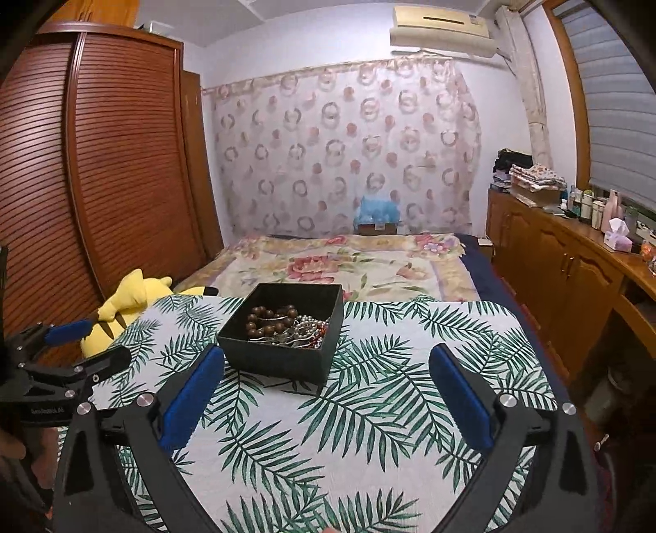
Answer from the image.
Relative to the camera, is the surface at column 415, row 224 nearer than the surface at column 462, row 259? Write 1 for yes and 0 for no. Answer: 0
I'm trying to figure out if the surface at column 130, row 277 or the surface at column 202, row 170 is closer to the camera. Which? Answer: surface at column 130, row 277
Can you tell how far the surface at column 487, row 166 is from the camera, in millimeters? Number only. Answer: 1683
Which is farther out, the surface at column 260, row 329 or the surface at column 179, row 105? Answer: surface at column 179, row 105
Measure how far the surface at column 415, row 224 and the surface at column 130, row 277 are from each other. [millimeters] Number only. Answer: 2020
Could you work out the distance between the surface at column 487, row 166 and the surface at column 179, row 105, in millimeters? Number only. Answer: 2305
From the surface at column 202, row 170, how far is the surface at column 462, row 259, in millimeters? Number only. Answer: 2215
